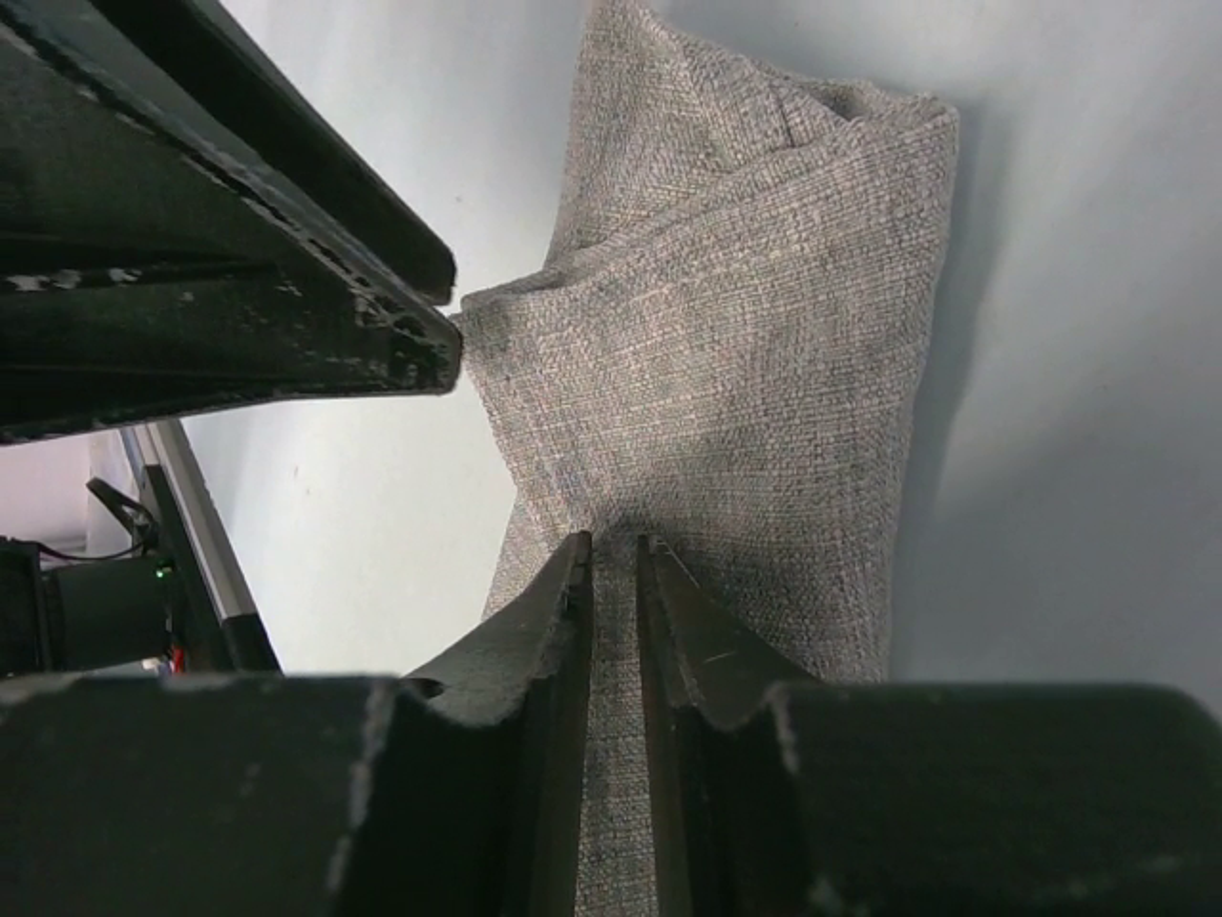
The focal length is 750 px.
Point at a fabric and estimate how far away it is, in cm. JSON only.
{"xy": [697, 381], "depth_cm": 13.7}
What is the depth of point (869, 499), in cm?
12.6
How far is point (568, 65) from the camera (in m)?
0.192
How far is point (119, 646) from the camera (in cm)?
43.0
